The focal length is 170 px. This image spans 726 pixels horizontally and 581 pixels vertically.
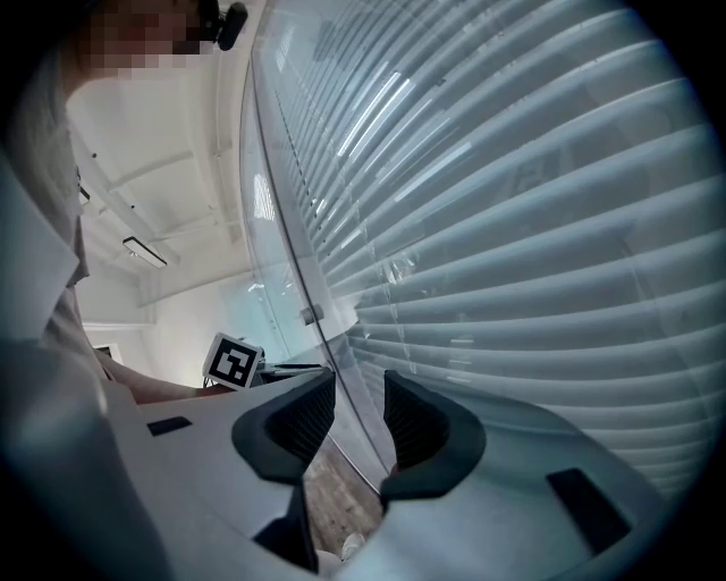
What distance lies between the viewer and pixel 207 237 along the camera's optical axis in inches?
87.29

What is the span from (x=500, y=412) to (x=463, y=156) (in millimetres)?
188

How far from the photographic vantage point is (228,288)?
2.671 m

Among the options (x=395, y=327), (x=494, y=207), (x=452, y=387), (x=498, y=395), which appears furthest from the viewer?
(x=395, y=327)

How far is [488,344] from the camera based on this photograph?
0.331 ft

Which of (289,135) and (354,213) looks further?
(289,135)

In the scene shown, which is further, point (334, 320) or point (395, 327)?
point (334, 320)

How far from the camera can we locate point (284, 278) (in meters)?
0.457

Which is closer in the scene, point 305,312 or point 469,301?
point 469,301

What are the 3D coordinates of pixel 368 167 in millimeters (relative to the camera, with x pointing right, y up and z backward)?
(6, 114, -143)

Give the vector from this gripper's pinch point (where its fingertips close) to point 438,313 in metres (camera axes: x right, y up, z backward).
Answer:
(0.070, 0.032, -0.025)

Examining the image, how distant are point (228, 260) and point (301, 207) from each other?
3.340 m

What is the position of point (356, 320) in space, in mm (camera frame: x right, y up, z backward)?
(-7, -49, -250)

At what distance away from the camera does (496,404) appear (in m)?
0.101

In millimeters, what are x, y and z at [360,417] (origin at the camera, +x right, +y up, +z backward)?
(-3, -261, -297)

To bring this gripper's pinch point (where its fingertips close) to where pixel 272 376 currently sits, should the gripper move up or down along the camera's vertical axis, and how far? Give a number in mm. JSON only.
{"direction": "down", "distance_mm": 79}

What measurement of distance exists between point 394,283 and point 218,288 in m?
3.609

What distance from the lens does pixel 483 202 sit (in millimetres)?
80

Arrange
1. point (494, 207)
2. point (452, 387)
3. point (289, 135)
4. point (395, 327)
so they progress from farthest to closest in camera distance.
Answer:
point (289, 135) → point (395, 327) → point (452, 387) → point (494, 207)

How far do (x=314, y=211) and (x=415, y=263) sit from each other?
0.199 m

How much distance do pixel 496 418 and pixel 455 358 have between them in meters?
0.067

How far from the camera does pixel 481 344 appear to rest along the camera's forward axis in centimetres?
10.5

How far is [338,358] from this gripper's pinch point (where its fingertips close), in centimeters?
20.9

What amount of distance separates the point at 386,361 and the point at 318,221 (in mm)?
231

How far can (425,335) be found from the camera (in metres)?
0.149

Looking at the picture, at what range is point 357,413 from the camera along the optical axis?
0.977 ft

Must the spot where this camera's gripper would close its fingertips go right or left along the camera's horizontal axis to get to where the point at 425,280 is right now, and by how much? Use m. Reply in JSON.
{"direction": "right", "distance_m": 0.059}
